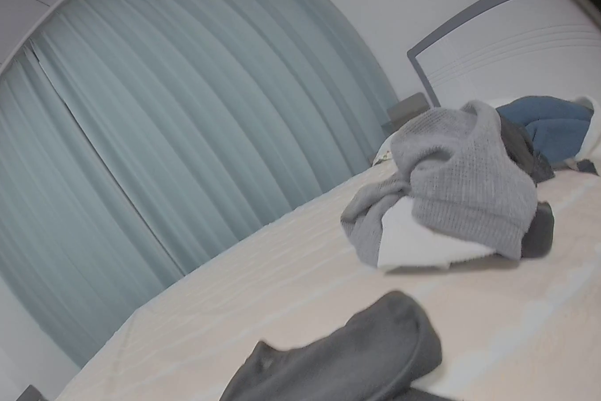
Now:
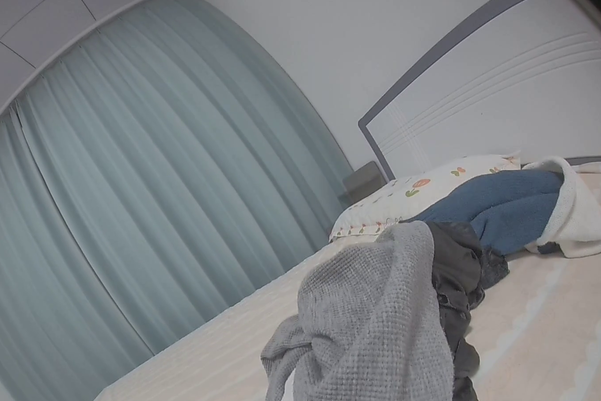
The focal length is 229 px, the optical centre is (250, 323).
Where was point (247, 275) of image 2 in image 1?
[285, 197]
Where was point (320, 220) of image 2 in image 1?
[362, 147]
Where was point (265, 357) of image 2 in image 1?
[345, 219]
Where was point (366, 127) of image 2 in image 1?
[415, 57]
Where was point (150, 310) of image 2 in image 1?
[183, 232]
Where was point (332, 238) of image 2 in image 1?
[377, 161]
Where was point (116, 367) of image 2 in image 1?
[147, 291]
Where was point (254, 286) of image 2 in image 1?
[292, 206]
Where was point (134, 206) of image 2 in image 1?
[167, 126]
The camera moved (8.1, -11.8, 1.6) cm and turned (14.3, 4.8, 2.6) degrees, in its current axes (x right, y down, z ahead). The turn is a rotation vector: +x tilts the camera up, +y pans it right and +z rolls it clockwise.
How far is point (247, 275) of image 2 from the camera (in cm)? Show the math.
In image 1: (285, 197)
Lens distortion: too large to triangulate
Estimated depth ≈ 133.6 cm
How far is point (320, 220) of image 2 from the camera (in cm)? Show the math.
In image 1: (362, 147)
Lens distortion: too large to triangulate
Estimated depth ≈ 130.5 cm
